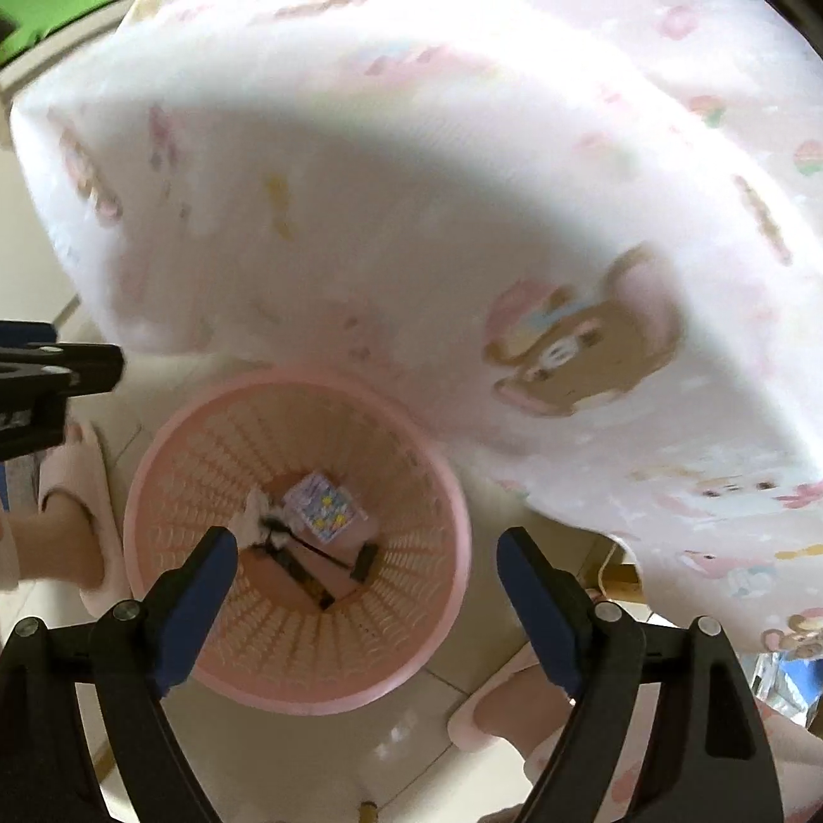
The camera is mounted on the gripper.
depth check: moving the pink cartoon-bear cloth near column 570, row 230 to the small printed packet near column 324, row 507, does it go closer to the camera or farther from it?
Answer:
farther
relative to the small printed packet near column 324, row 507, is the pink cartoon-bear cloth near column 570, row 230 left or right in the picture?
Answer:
right
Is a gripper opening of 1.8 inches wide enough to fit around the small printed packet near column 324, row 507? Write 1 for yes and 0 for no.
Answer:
0
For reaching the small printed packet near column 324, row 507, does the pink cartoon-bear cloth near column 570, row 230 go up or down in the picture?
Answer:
down
